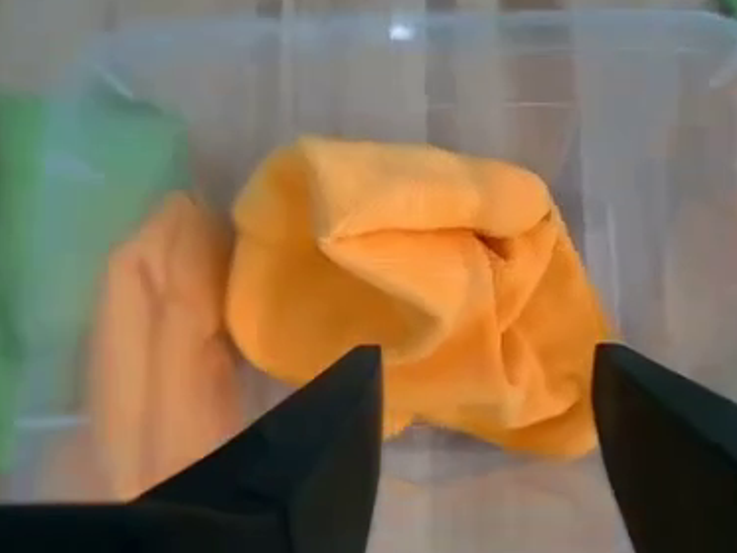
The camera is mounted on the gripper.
Q1. State which way the fuzzy bright green microfiber towel at pixel (72,170) must move sideways for it to be horizontally centred in the photo.
A1. Right.

Q2. Compared to the orange cloth at pixel (406,253), is the fuzzy bright green microfiber towel at pixel (72,170) down or up on screen?
A2. Up.

Q3. When the fuzzy bright green microfiber towel at pixel (72,170) is moved to the orange cloth at pixel (406,253), does it go right or left in the photo?
A3. Right.

Q4. Is the orange cloth at pixel (406,253) narrow enough to be grasped by fingers that can open only to 0.43 m?
A4. Yes.

